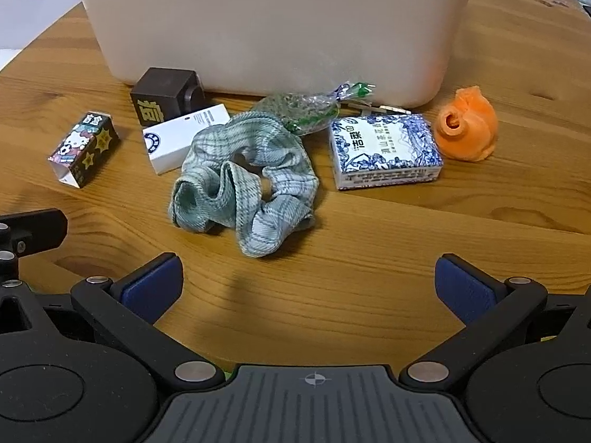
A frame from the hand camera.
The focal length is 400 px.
If this shot were displayed unmirrored, unlike a selfie preview, is the green plaid scrunchie at column 249, row 186 on the left or right of the orange toy at column 469, row 126?
left
After mirroring the image horizontally, which of the two has the larger x coordinate, the blue-and-white packet at column 383, row 150 or the green plaid scrunchie at column 249, row 186?
the green plaid scrunchie
